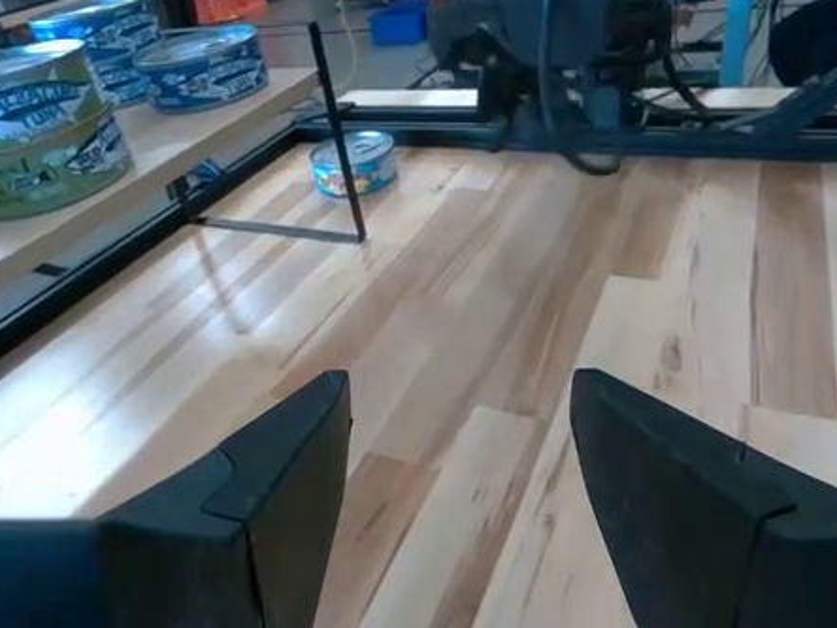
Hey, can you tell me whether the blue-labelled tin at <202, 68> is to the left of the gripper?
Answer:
Yes.
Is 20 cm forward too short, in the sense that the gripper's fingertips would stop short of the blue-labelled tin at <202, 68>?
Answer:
Yes.
